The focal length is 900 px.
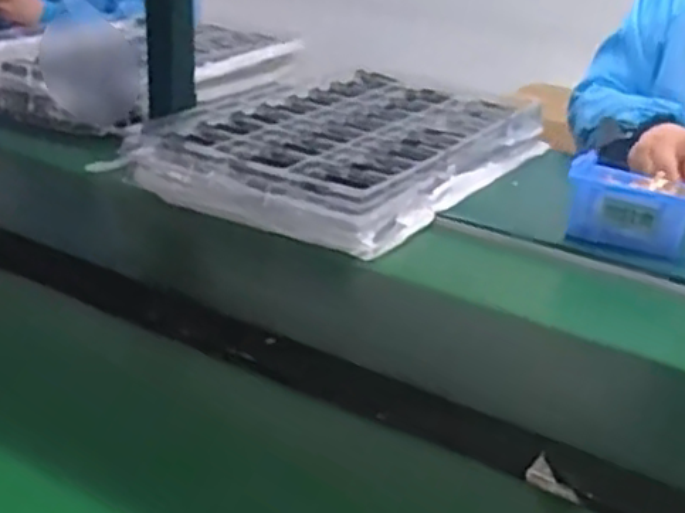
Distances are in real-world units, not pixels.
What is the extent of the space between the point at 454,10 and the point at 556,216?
82.0 cm

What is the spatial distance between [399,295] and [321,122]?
1.043 ft

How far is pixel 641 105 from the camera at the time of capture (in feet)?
3.70

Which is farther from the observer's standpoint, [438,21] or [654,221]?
[438,21]

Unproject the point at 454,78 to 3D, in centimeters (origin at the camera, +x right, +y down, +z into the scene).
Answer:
(21.3, -33.8, 169.7)

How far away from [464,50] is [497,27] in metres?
0.08

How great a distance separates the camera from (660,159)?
100.3 cm

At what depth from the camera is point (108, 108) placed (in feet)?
3.73

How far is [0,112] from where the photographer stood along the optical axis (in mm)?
1137

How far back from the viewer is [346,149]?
3.209ft

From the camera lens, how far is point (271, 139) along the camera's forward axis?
3.236 feet

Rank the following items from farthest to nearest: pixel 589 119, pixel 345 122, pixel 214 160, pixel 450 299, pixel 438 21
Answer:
pixel 438 21, pixel 589 119, pixel 345 122, pixel 214 160, pixel 450 299

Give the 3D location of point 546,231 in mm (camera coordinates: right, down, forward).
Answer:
(209, -25, 911)

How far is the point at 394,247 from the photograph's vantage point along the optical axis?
0.84m

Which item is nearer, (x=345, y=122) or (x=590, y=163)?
(x=590, y=163)

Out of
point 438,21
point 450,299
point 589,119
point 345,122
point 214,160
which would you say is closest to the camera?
point 450,299

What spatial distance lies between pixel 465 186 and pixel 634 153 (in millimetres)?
212

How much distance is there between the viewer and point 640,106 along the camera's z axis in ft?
3.71

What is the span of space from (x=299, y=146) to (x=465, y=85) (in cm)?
81.4

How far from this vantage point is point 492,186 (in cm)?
100.1

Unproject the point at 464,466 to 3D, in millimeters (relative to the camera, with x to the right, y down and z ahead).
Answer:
(77, 133, 565)

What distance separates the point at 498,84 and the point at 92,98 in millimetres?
872

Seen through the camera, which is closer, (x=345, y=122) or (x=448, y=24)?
(x=345, y=122)
